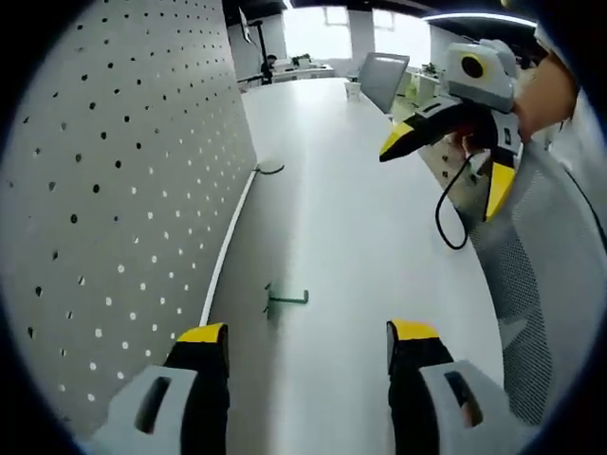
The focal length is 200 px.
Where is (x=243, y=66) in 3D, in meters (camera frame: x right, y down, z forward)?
(-1.148, -3.041, 2.629)

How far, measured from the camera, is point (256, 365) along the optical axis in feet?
0.534

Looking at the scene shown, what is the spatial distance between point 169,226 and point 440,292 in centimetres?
29.1

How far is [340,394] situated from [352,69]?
222.53 inches

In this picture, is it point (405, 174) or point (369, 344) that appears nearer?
point (369, 344)

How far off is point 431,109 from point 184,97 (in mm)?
255

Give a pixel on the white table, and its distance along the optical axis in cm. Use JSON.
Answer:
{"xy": [369, 246], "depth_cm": 24.1}

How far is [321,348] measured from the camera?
6.73 inches

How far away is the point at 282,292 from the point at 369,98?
1.103m

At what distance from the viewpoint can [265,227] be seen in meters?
0.279

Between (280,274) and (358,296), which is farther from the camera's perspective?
(280,274)

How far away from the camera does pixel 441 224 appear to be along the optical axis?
0.250 meters

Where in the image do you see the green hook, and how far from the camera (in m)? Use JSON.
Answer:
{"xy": [285, 300], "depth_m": 0.204}

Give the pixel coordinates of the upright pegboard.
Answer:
(114,190)

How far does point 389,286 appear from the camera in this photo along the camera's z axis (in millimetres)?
204

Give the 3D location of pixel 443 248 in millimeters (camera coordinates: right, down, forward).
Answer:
(185, 23, 224)

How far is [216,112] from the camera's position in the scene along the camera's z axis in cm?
21.6

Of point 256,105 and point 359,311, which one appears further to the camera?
point 256,105

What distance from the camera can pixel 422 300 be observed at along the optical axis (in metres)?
0.186

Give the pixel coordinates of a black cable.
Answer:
(436,212)

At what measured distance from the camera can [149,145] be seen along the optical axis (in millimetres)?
116
